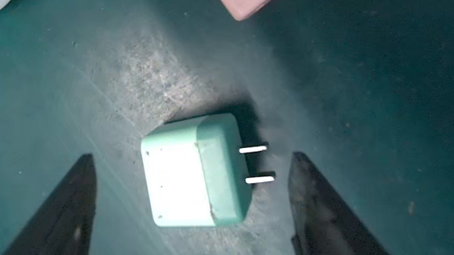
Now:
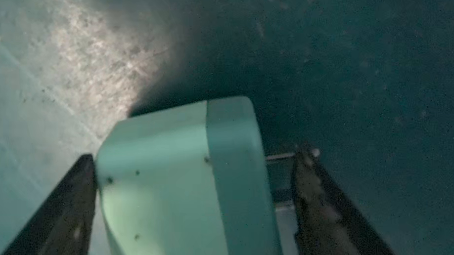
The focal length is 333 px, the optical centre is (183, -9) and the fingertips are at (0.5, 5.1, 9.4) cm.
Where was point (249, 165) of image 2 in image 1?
[221, 148]
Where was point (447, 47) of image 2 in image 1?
[357, 80]
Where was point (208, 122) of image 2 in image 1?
[200, 124]
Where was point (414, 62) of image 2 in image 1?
[337, 90]
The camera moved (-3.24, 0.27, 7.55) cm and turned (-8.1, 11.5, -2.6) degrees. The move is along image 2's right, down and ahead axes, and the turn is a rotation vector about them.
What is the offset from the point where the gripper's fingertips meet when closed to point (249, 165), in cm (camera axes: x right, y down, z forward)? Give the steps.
In image 1: (221, 148)
Lens distortion: small
Corrected for the turn = (221, 148) rotated by (8.1, -11.5, 2.6) degrees = (148, 94)
Parallax in x = 148 - 249 = -101 px
Pixels from centre = 148 - 183 = -35 px
Depth = (focal length * move right - pixels from centre * move ahead) / parallax = (333 * (-3.24) - (-35) * 7.55) / (-101) = (-1078.92 - (-264.25)) / (-101) = -814.67 / (-101) = 8.1 cm
Right of the camera ~ 1.6 cm
Down from the camera ~ 3.9 cm
From the fingertips = (right, down, depth) - fingertips = (1.6, 3.9, 8.1) - (0.5, 5.1, 9.4) = (1.1, -1.2, -1.3) cm
Between the fingers? maybe
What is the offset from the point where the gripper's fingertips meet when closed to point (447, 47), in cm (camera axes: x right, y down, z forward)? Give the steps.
In image 1: (357, 80)
Lens distortion: small
Corrected for the turn = (357, 80) rotated by (8.1, -11.5, 2.6) degrees = (273, 32)
Parallax in x = 273 - 447 = -174 px
Pixels from centre = 273 - 183 = 90 px
Depth = (focal length * move right - pixels from centre * move ahead) / parallax = (333 * (-3.24) - 90 * 7.55) / (-174) = (-1078.92 - 679.5) / (-174) = -1758.42 / (-174) = 10.1 cm
Right of the camera = (x - centre x) * depth / focal length = (447 - 183) * 10.1 / 333 = 8.0 cm
Down from the camera = (y - centre y) * depth / focal length = (47 - (-9)) * 10.1 / 333 = 1.7 cm
From the fingertips = (right, down, depth) - fingertips = (8.0, 1.7, 10.1) - (0.5, 5.1, 9.4) = (7.5, -3.4, 0.7) cm
Between the fingers? no
